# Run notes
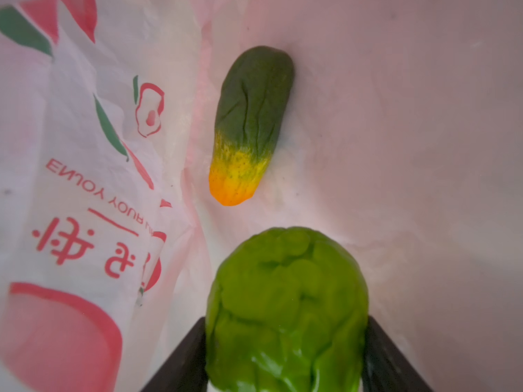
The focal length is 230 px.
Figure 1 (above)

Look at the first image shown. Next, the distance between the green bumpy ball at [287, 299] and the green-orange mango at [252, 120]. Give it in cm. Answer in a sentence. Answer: A string stretched from the green bumpy ball at [287, 299] to the green-orange mango at [252, 120] would measure 12.4 cm.
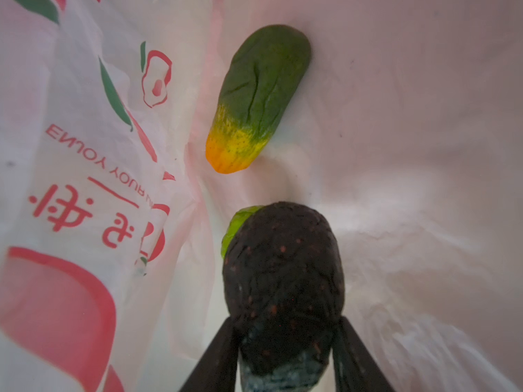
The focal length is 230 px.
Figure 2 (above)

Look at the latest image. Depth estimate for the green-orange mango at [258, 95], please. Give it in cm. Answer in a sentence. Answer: The scene depth at the green-orange mango at [258, 95] is 15.5 cm.
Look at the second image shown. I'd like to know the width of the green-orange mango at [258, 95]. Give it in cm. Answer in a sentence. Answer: The green-orange mango at [258, 95] measures 4.6 cm across.
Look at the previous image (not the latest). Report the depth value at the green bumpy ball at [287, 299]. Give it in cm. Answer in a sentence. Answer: Seen from the camera, the green bumpy ball at [287, 299] lies at a depth of 8.0 cm.
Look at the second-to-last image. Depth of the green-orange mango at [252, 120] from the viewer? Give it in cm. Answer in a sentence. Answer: The z-distance from the camera to the green-orange mango at [252, 120] is 16.8 cm.
